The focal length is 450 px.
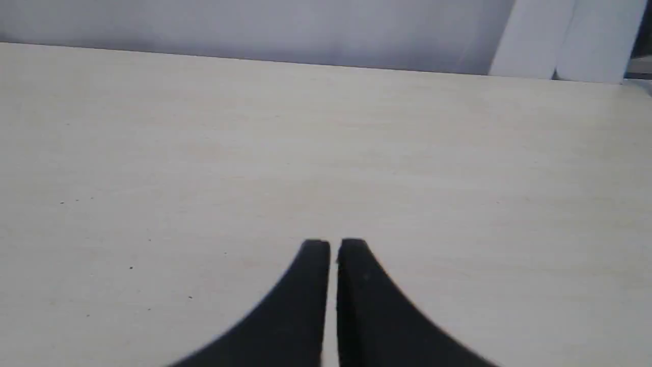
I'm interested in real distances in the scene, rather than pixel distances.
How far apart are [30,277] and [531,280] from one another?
36.7 centimetres

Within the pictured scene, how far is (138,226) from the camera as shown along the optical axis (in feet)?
1.211

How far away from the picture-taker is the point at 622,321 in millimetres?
330

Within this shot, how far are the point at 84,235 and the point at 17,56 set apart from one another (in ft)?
1.314

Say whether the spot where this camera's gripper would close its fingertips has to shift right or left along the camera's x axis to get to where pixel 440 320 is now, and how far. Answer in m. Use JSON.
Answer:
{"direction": "right", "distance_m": 0.077}

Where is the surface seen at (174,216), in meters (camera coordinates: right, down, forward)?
(-0.127, 0.037, 0.382)

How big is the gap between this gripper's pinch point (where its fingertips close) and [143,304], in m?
0.234

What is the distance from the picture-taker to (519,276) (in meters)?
0.359

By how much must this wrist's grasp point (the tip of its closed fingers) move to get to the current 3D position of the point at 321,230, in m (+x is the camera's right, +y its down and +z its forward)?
(-0.007, 0.023, 0.262)

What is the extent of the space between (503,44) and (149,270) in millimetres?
595

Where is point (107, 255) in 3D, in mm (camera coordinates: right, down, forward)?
(-163, 62, 341)

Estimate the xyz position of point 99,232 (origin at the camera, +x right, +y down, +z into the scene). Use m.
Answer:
(-0.178, 0.047, 0.360)

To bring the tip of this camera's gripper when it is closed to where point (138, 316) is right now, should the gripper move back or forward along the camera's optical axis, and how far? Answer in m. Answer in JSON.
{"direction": "forward", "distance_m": 0.179}

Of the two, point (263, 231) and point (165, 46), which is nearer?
point (263, 231)

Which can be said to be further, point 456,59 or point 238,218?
point 456,59

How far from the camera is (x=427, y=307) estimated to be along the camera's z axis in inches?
12.84

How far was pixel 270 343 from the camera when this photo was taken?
2.69 inches

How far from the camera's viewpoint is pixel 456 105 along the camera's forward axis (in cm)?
60.9

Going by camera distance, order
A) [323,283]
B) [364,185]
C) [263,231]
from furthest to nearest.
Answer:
1. [364,185]
2. [263,231]
3. [323,283]

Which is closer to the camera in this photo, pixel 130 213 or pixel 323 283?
pixel 323 283

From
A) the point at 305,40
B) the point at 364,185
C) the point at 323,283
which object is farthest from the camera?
the point at 305,40

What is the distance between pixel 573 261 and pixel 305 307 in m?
0.366

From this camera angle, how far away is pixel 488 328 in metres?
0.316

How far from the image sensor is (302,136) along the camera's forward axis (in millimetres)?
507

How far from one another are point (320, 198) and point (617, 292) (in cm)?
24.9

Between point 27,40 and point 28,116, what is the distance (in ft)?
0.866

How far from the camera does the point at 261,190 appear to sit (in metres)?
0.420
